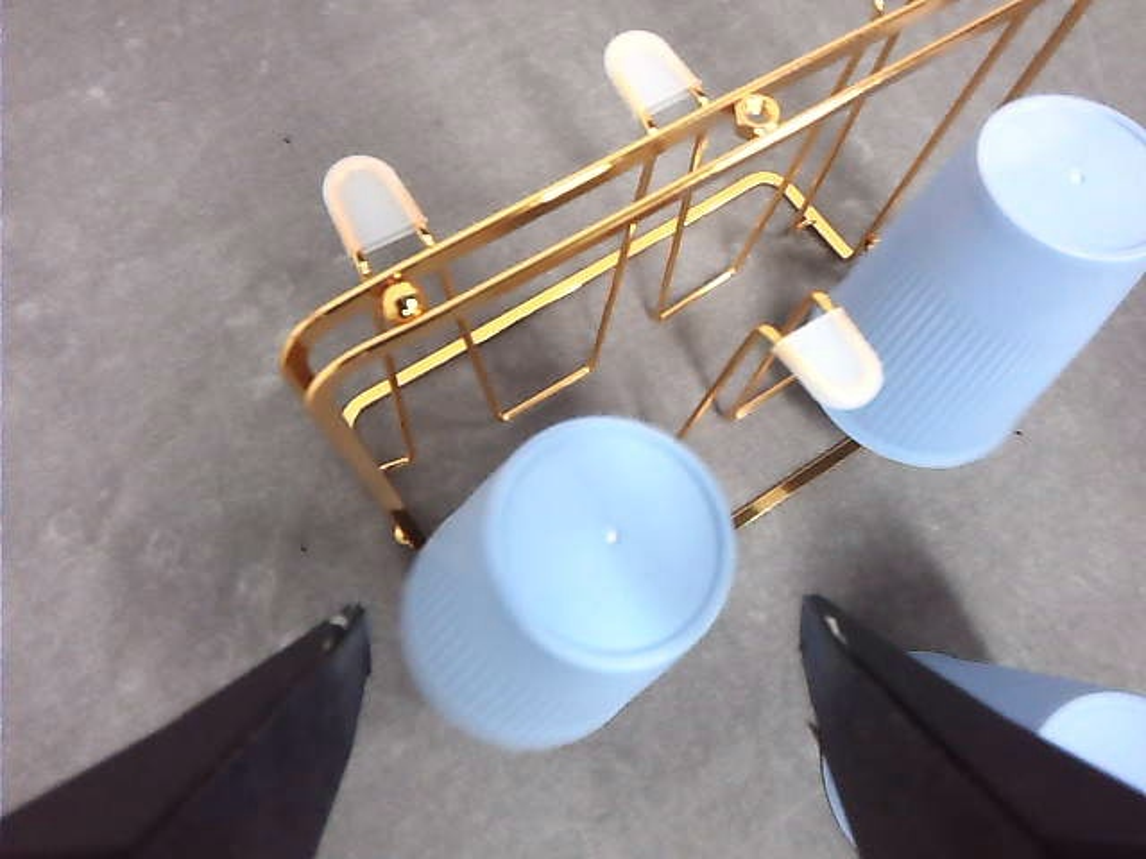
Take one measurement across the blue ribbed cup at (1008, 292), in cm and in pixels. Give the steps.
Actual size ≈ 6.6 cm
Opposite edges: (907, 206), (1078, 351)
Size in pixels = sqrt((1078 - 907)^2 + (351 - 206)^2) = 224 px
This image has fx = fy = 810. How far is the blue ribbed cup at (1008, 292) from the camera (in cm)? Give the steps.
Depth = focal length * actual size / size in pixels = 810 * 6.6 / 224 = 23.9 cm
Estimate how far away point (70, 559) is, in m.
0.31
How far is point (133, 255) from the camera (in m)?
0.35
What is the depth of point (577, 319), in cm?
35.7
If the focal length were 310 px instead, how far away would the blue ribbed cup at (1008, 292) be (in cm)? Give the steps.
Depth = focal length * actual size / size in pixels = 310 * 6.6 / 224 = 9.1 cm
